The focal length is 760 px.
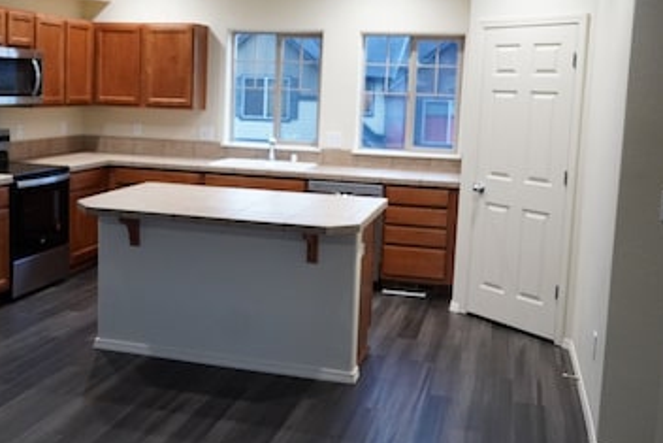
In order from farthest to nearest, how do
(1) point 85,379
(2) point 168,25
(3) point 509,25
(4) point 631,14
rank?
(2) point 168,25
(3) point 509,25
(1) point 85,379
(4) point 631,14

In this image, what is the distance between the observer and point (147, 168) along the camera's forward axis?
243 inches

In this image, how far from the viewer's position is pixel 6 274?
4.96m

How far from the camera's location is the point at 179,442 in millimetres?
3269

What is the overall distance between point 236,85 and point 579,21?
3190 mm

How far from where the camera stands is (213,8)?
6.53m

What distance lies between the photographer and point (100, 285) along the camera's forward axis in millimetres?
4252

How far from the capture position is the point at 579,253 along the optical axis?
15.1ft

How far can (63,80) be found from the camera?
6.05 meters

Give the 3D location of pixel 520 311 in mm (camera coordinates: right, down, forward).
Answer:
(1213, 577, 5075)

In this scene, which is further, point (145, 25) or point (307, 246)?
point (145, 25)

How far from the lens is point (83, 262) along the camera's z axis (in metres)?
5.97

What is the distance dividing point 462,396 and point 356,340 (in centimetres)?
60

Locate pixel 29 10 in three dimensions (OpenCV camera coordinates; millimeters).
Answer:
(-2484, -1732, 5946)

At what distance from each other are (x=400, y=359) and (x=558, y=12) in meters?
2.30

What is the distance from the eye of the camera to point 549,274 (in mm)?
4881

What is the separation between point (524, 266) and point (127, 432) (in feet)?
9.17

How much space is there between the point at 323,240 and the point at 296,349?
62cm

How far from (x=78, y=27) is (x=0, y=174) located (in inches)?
69.7

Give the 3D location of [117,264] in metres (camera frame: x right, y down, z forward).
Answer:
(-1.21, 0.24, 4.21)

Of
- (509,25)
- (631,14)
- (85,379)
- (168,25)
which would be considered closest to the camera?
(631,14)

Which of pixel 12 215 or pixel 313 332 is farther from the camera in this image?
pixel 12 215

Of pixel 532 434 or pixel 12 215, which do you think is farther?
pixel 12 215
